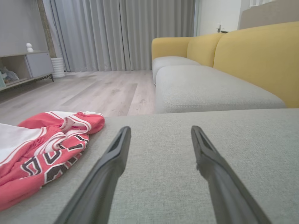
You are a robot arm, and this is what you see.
the jersey at (17, 156) camera depth = 26 cm.
farthest of the point at (17, 97) and the point at (94, 157) = The point at (17, 97).
range to the point at (285, 29) = 72 cm.
